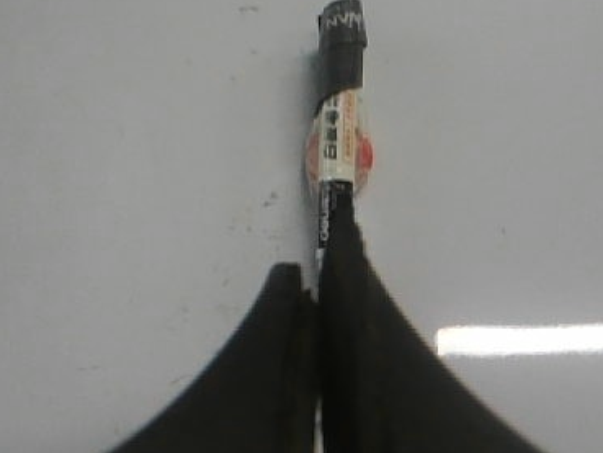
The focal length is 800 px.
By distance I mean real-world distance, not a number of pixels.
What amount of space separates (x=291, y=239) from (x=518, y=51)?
13.5 centimetres

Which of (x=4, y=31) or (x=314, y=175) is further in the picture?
(x=4, y=31)

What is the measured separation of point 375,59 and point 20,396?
21.1cm

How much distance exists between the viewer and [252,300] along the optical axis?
350 millimetres

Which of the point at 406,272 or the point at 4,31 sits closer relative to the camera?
the point at 406,272

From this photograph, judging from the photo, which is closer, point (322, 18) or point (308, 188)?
point (322, 18)

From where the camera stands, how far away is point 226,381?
0.292ft

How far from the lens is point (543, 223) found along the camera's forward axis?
0.345 metres

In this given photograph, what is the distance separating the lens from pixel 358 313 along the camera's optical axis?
0.104m

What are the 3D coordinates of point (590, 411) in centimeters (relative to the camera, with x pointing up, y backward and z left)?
(-7.3, -33.0, -11.6)

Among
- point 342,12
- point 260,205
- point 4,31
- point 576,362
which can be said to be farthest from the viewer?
point 4,31

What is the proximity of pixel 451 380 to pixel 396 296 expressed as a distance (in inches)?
10.02

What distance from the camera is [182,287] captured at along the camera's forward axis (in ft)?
1.158

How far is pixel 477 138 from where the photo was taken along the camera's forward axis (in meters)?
0.354

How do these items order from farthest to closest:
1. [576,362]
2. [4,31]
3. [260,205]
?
[4,31] → [260,205] → [576,362]

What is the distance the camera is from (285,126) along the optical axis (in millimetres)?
362

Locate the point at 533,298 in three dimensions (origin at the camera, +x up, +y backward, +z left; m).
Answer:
(-0.030, -0.340, -0.097)

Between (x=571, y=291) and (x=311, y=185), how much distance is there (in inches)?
4.63

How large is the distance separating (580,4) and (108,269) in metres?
0.245

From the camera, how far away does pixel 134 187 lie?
0.363m

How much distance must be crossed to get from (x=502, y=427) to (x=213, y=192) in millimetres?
287

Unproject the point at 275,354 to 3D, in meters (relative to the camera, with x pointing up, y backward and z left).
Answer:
(-0.015, -0.096, 0.003)

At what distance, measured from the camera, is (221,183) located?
360mm
